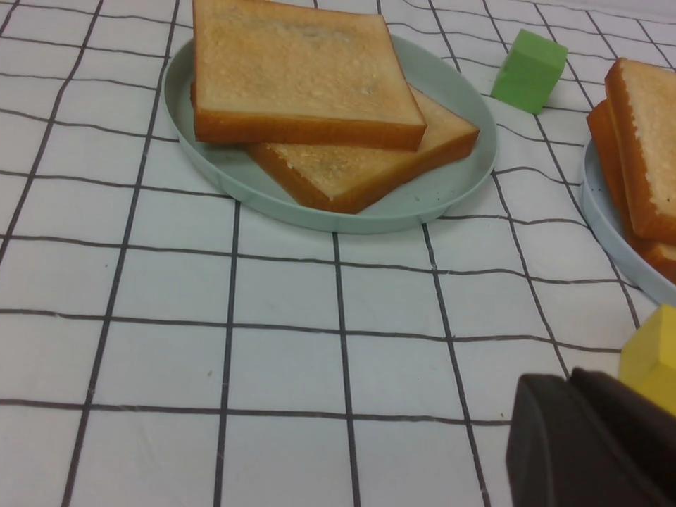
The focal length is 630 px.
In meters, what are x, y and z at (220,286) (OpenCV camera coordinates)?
(-0.050, 0.014, 0.271)

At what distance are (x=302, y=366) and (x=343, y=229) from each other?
78mm

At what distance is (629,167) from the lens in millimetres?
325

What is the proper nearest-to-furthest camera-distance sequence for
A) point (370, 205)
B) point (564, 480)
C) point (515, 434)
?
point (564, 480)
point (515, 434)
point (370, 205)

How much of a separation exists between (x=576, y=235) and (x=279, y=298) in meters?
0.168

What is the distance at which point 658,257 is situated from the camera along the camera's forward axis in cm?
30.8

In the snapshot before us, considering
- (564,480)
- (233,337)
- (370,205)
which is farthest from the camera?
(370,205)

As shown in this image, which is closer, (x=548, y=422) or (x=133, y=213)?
(x=548, y=422)

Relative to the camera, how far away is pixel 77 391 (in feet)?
0.740

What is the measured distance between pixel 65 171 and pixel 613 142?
0.286 meters

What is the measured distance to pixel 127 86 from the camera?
35.3cm

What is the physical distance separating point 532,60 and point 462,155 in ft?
0.299

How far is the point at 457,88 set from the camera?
39.3 centimetres

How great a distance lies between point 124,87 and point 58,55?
0.045m

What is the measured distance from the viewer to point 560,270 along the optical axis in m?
0.321

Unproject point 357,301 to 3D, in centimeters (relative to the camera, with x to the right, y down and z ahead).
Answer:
(0.9, 2.1, 28.1)

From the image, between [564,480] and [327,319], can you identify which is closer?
[564,480]

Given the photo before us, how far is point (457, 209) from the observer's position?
1.106 feet

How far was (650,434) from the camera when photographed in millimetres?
92

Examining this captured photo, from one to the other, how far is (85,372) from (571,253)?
238mm

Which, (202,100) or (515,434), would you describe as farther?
(202,100)

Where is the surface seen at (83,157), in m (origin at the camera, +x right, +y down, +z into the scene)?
(-0.124, -0.047, 0.308)

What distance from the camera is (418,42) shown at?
451 millimetres
